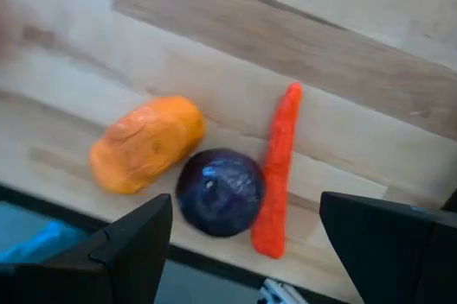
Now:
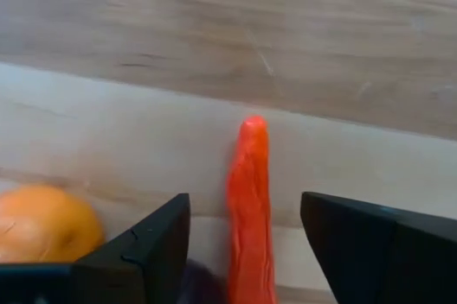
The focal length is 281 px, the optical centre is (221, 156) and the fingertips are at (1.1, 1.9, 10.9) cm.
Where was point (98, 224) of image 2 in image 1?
[201, 130]
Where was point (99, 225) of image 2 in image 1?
[201, 131]
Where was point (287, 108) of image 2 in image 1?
[315, 85]
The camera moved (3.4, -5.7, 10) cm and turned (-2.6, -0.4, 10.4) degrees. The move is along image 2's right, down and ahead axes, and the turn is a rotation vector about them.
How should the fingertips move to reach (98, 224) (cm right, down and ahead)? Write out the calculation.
In image 1: (201, 130)
Lens distortion: small
With the camera's turn undone = (201, 130) rotated by (2.6, 0.4, -10.4) degrees = (197, 121)
Disparity in y = 121 − 224 = -103 px
Pixels from centre = 121 − 156 = -35 px
Depth = (focal length × move down − pixels from centre × move ahead) / disparity = (281 × (-5.7) − (-35) × 10) / (-103) = (-1601.7 − (-350)) / (-103) = -1251.7 / (-103) = 12.2 cm
Right of the camera = (x − centre x) × depth / focal length = (98 − 221) × 12.2 / 281 = -5.3 cm
Down from the camera = (y − centre y) × depth / focal length = (224 − 156) × 12.2 / 281 = 3.0 cm
From the fingertips = (right, down, depth) − fingertips = (-5.3, 3.0, 12.2) − (1.1, 1.9, 10.9) = (-6.4, 1.1, 1.3) cm
Between the fingers? no
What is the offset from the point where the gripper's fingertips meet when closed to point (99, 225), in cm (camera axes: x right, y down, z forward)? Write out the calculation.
In image 1: (201, 131)
Lens distortion: small
With the camera's turn undone = (201, 131) rotated by (2.6, 0.4, -10.4) degrees = (198, 122)
Disparity in y = 122 − 225 = -103 px
Pixels from centre = 122 − 156 = -34 px
Depth = (focal length × move down − pixels from centre × move ahead) / disparity = (281 × (-5.7) − (-34) × 10) / (-103) = (-1601.7 − (-340)) / (-103) = -1261.7 / (-103) = 12.2 cm
Right of the camera = (x − centre x) × depth / focal length = (99 − 221) × 12.2 / 281 = -5.3 cm
Down from the camera = (y − centre y) × depth / focal length = (225 − 156) × 12.2 / 281 = 3.0 cm
From the fingertips = (right, down, depth) − fingertips = (-5.3, 3.0, 12.2) − (1.1, 1.9, 10.9) = (-6.4, 1.1, 1.3) cm
Between the fingers? no
